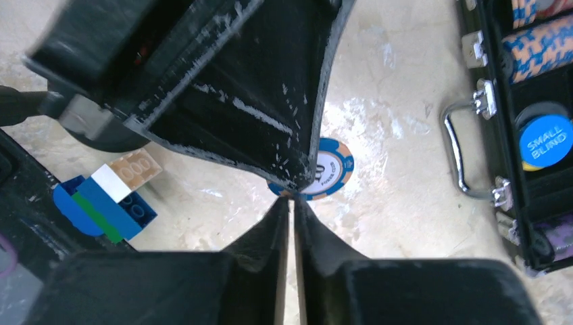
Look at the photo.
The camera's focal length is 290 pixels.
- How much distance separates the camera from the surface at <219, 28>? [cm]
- 6.4 centimeters
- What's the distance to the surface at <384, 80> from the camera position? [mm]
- 284 millimeters
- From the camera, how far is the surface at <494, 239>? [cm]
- 33.0 centimeters
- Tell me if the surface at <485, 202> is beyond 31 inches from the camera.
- no
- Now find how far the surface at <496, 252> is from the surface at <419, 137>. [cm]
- 17.1 centimeters
